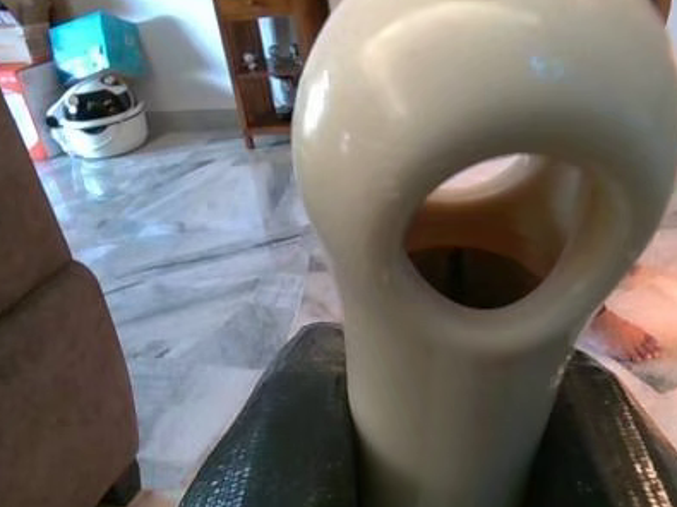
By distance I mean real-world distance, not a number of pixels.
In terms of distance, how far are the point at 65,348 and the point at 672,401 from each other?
102.5 cm

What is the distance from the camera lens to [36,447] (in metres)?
0.942

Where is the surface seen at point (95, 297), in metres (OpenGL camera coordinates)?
(-0.356, -0.065, -1.035)

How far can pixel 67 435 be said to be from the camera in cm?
99.8

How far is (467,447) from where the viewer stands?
64mm

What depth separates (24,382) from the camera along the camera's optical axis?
92.0 centimetres

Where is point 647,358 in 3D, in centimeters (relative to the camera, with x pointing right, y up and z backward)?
(61.1, -20.8, -133.2)

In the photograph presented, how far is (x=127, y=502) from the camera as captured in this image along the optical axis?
48.59 inches

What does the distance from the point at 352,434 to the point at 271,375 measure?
0.050 ft

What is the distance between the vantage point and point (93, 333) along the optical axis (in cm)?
102.9

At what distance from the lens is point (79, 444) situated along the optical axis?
3.366ft

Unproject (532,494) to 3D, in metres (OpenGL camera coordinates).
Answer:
(0.021, -0.026, -0.073)

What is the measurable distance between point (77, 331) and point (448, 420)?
1016 millimetres

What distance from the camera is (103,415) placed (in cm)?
107.1

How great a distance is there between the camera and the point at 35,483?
3.104 ft
